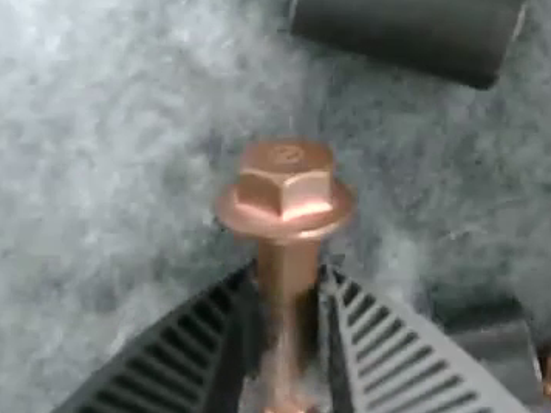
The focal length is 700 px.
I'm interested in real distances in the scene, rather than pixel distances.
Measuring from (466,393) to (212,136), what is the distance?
65 mm

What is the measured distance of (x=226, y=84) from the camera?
4.90 inches

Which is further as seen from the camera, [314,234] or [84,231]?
[84,231]

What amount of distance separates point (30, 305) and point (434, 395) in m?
0.087

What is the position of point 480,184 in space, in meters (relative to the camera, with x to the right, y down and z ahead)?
(0.036, -0.004, 0.122)

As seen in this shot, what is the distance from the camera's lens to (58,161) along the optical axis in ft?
0.435

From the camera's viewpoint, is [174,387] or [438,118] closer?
[174,387]

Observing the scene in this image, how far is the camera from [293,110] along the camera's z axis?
0.406ft

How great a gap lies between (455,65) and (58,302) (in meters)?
0.088

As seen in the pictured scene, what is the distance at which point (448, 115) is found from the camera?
0.120m

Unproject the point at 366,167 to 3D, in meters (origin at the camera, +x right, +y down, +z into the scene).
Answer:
(0.016, -0.007, 0.124)

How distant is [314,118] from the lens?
0.123m

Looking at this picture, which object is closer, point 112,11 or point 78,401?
point 78,401

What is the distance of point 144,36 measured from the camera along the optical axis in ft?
0.409

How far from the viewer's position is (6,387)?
145mm

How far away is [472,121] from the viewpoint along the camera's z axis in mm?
119

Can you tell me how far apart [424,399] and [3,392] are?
0.313ft
